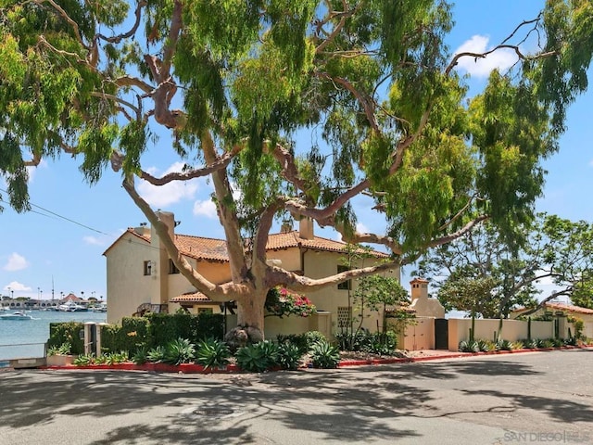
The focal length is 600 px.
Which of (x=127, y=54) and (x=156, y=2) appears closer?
(x=156, y=2)

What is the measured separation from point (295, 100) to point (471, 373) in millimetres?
11408

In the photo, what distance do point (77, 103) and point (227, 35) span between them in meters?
5.04

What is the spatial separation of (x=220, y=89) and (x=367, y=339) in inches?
663

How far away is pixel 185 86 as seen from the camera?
1445 centimetres

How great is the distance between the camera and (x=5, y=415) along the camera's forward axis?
10773 millimetres

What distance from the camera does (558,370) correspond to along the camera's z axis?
2159 centimetres

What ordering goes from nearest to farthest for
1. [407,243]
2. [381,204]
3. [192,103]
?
[192,103] → [407,243] → [381,204]

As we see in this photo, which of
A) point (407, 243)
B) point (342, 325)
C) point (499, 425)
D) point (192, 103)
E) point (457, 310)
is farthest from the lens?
point (457, 310)

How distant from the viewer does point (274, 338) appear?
2480cm

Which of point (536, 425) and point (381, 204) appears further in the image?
point (381, 204)

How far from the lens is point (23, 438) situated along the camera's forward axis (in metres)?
9.02

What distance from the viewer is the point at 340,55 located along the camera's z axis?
15289 mm

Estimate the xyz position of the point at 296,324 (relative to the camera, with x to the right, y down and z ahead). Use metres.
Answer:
(0.02, 4.61, 27.09)

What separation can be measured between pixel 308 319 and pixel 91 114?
15.5 metres

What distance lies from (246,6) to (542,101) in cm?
674

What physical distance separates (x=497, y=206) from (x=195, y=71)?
1008 cm

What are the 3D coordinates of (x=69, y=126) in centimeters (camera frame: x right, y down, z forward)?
(-568, -239, 1504)

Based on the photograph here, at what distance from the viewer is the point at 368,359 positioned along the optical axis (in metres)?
24.5

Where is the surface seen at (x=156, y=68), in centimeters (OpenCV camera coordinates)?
(-405, -445, 1736)

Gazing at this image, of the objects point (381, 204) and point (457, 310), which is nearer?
point (381, 204)

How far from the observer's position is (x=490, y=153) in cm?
1802

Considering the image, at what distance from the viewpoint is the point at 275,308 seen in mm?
24203
